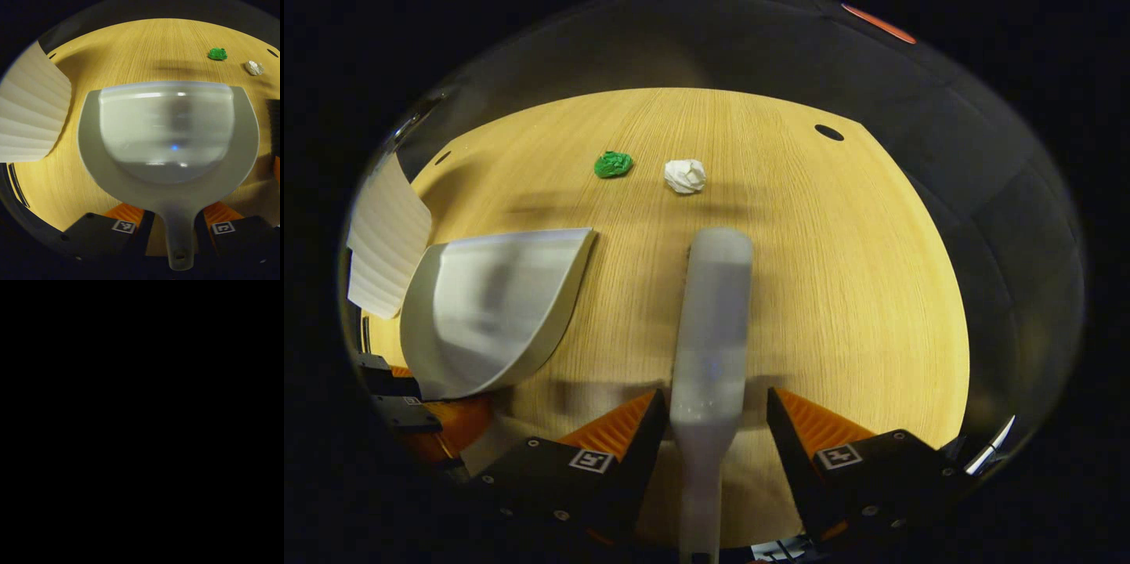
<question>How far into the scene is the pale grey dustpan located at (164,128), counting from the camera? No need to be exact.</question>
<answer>15cm.</answer>
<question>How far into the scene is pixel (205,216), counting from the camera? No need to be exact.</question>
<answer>7cm.</answer>
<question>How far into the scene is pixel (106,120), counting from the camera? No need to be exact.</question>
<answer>16cm.</answer>
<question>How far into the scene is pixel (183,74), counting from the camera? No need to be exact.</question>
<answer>18cm.</answer>
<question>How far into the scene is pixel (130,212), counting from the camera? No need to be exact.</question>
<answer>9cm.</answer>
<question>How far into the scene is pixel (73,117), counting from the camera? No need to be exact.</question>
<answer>20cm.</answer>
